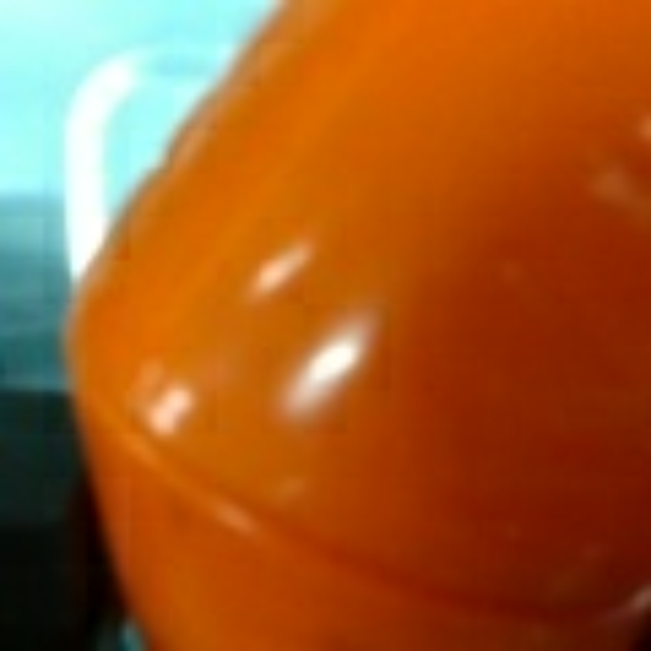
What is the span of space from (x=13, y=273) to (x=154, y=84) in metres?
0.061

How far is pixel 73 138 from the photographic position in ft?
0.555

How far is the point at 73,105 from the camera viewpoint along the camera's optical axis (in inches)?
6.56

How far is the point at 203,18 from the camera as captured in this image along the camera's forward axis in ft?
0.497

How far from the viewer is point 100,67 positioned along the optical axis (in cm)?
16.2

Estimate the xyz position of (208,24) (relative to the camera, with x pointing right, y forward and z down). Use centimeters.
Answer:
(-2.6, 15.1, -6.0)

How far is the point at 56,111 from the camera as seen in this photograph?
0.168 meters

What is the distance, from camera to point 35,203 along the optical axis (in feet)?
0.586

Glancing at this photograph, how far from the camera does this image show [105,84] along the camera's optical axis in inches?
6.40

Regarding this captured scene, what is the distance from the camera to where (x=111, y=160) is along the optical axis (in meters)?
0.168

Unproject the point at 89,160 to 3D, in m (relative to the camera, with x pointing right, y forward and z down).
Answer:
(-0.054, 0.169, -0.039)

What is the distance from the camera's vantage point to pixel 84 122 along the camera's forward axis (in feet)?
0.548

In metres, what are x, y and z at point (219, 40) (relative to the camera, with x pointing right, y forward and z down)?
(-0.024, 0.151, -0.057)

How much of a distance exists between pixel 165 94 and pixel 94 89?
0.052 feet
